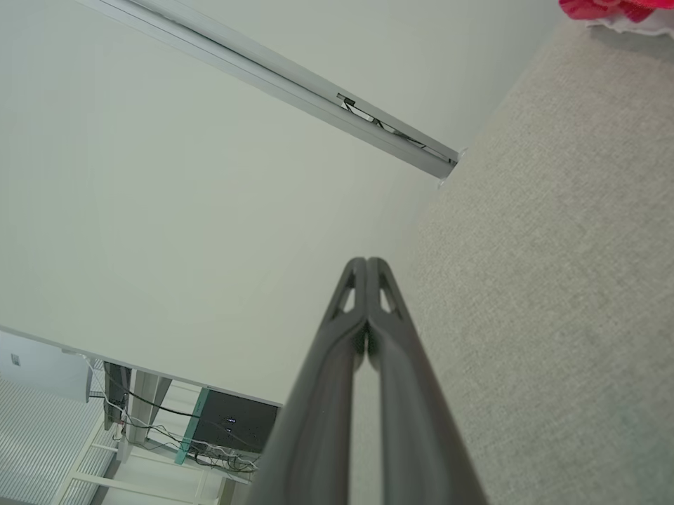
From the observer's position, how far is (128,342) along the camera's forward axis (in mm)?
1092

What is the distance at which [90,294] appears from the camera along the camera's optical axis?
97.6 cm

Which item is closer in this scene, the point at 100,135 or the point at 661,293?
the point at 661,293

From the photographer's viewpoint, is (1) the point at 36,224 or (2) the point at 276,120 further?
(1) the point at 36,224

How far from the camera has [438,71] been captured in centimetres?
56.3

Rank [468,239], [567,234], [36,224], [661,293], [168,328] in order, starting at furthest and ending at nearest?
[168,328]
[36,224]
[468,239]
[567,234]
[661,293]

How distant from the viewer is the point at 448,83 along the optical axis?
57.2cm

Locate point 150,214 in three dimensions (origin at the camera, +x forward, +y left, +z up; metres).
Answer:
(0.800, 0.413, 0.085)

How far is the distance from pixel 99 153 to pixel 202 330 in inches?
21.02

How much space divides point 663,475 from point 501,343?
9.7 centimetres

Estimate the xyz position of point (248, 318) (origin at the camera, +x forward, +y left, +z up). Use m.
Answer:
(0.985, 0.243, -0.181)

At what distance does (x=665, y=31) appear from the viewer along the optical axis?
159 mm

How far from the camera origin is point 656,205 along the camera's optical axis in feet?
0.460

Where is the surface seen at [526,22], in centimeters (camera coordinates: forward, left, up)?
(50.4, -30.0, 36.9)

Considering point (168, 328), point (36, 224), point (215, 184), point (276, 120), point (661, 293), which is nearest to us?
point (661, 293)

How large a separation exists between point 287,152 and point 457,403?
578 millimetres

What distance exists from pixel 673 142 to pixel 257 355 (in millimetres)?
1093

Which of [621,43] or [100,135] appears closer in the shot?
[621,43]

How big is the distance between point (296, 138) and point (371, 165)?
0.502 feet

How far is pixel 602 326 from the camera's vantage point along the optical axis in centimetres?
14.5

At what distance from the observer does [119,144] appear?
0.704 meters

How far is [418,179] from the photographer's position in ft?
2.254

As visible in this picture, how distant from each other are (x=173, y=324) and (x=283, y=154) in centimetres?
63.3
